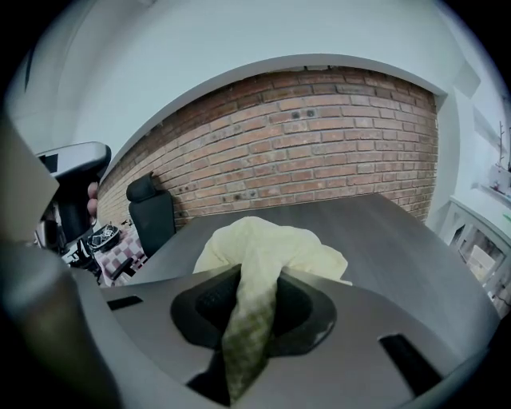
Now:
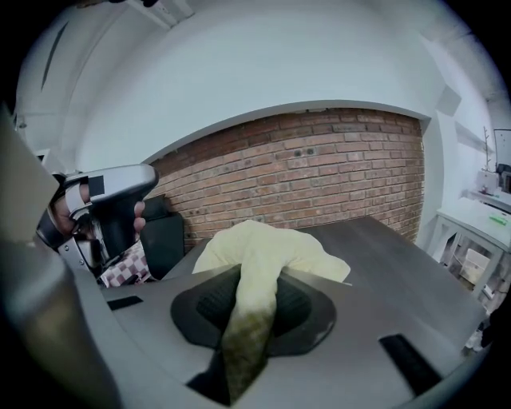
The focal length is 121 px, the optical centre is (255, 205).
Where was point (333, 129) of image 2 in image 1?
[337, 90]
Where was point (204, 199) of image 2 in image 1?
[192, 173]
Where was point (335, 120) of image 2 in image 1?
[339, 80]
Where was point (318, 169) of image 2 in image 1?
[321, 134]
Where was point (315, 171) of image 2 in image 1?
[317, 136]
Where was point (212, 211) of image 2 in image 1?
[201, 186]
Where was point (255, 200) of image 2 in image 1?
[247, 171]
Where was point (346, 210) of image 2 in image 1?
[353, 185]
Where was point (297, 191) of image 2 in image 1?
[295, 160]
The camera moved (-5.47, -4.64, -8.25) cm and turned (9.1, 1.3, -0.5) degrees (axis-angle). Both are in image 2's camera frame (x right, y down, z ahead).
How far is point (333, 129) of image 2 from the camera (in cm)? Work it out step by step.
Match in image 1: (337, 90)
Lens distortion: too large to triangulate
Depth by eye: about 53.7 cm
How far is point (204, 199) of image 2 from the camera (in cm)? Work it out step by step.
Match in image 1: (192, 173)
Lens distortion: too large to triangulate
Depth by eye: about 76.8 cm
